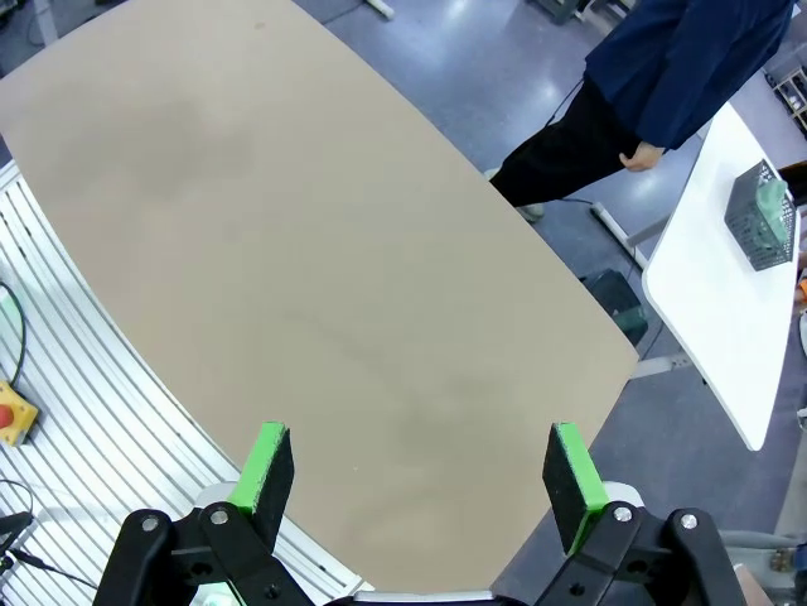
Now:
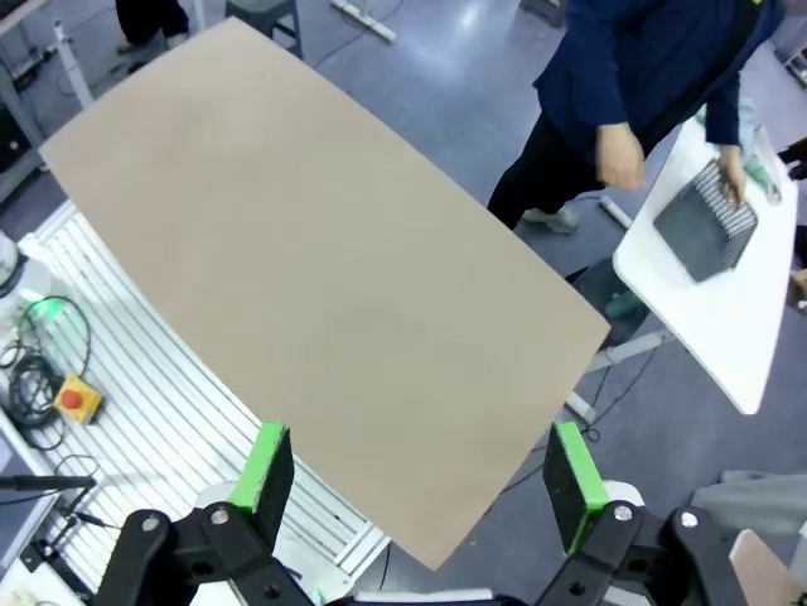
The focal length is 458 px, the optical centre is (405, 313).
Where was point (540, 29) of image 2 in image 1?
[540, 24]
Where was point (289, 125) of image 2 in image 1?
[288, 84]
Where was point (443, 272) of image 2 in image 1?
[467, 281]
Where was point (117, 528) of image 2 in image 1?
[60, 569]
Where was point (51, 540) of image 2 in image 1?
out of view
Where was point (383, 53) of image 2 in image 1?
[379, 29]
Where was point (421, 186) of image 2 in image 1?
[445, 174]
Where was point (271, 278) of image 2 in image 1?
[256, 275]
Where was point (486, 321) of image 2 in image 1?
[514, 345]
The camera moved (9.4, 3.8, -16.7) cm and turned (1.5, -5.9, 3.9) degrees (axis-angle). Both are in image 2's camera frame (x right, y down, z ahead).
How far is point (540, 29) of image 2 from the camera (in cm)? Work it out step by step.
In image 1: (540, 24)
Lens distortion: too large to triangulate
Estimated depth ≈ 261.8 cm
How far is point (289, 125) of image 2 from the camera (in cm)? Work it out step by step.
In image 1: (288, 84)
Lens distortion: too large to triangulate
Estimated depth ≈ 88.1 cm
